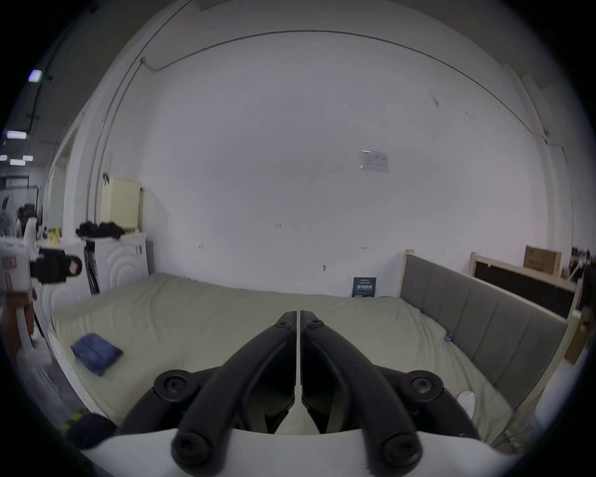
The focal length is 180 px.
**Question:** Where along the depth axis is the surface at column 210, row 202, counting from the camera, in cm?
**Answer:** Looks like 125.8 centimeters.

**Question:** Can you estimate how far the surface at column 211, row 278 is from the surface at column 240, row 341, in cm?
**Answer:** Around 84.2 centimeters, point to point.

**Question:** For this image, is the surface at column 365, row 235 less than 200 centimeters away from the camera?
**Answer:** yes

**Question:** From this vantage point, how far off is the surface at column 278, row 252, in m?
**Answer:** Maybe 1.246 meters.

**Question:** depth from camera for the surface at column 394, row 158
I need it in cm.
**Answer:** Maybe 112.0 centimeters.

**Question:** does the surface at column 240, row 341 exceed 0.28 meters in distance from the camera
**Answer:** yes

